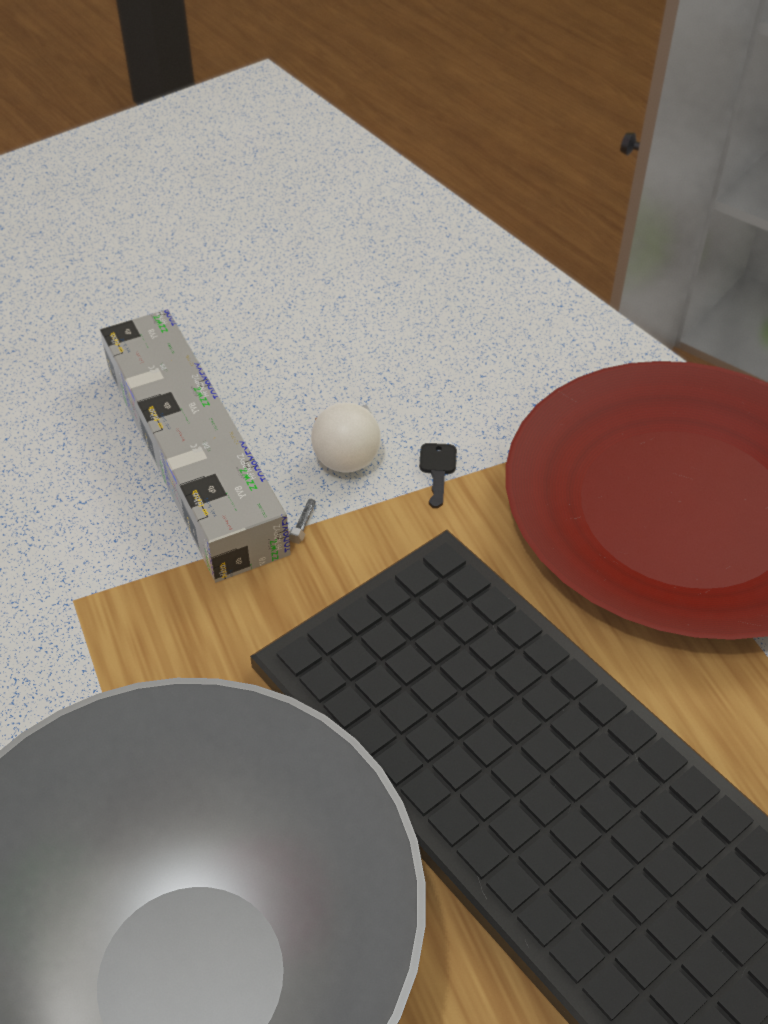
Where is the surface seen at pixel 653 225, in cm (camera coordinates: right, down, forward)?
(35.6, -37.9, 156.4)

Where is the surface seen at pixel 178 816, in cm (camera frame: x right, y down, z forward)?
(-9.1, 13.4, 52.1)

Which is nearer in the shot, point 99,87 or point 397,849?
point 397,849

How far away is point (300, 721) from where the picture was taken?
1.605ft

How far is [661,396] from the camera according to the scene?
70.8 cm

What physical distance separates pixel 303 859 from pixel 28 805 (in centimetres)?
11.8

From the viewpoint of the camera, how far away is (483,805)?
52.7 centimetres

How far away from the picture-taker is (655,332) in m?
1.868

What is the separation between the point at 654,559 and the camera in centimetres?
63.7

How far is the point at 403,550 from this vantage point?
64.5 cm

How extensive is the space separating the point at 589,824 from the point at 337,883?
0.375 feet

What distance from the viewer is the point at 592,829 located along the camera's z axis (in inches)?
20.47

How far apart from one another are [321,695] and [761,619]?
225mm

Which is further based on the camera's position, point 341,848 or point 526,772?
point 526,772

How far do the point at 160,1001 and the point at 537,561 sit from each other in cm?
29.2

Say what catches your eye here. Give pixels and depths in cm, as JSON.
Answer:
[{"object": "bolt", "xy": [302, 522], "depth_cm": 65.0}, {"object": "key", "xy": [437, 467], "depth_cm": 68.2}]

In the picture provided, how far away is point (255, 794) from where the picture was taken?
0.517 meters
